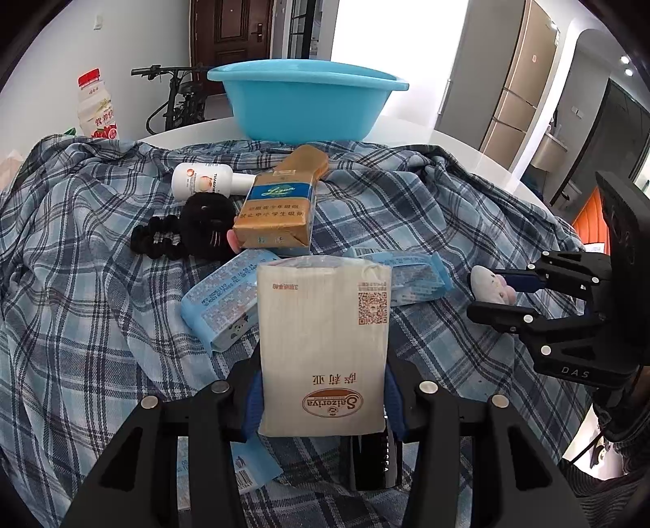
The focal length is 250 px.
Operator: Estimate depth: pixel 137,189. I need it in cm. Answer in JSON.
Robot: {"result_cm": 22.3}
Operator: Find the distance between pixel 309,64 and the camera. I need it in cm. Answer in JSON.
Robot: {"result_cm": 36.8}
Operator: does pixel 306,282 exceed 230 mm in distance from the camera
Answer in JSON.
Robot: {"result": false}
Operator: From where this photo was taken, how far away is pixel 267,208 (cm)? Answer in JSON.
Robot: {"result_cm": 17.1}
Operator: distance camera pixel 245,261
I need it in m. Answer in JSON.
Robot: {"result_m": 0.167}
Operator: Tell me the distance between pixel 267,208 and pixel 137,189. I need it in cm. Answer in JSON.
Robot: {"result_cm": 19.8}
